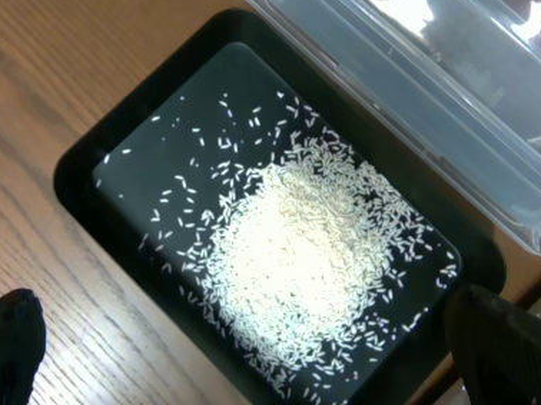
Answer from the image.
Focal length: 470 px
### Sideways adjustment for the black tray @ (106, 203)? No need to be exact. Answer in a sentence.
The left-right offset of the black tray @ (106, 203) with respect to the end effector is 10 centimetres to the left.

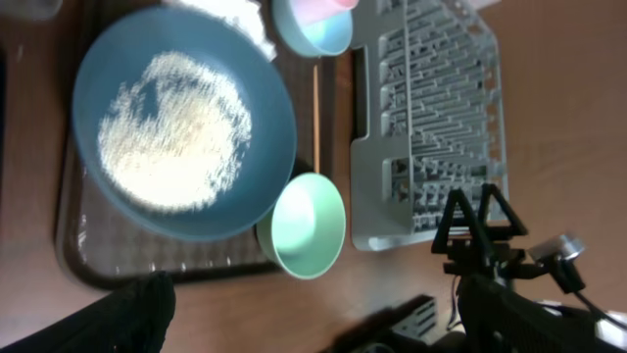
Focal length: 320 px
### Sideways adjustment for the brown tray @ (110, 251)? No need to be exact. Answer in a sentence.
The left-right offset of the brown tray @ (110, 251) with respect to the end effector is 17 centimetres to the left.

